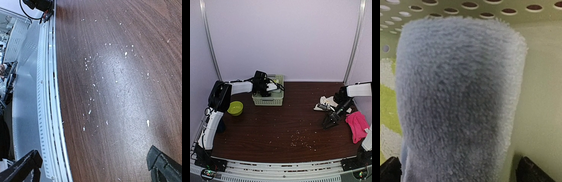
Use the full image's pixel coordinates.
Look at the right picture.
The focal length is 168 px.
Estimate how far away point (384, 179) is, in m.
0.071
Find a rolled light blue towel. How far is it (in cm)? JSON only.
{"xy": [460, 101], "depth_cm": 7.0}
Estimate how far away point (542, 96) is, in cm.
8.7
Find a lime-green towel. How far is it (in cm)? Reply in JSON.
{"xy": [386, 106], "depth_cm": 11.8}
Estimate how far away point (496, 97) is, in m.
0.071
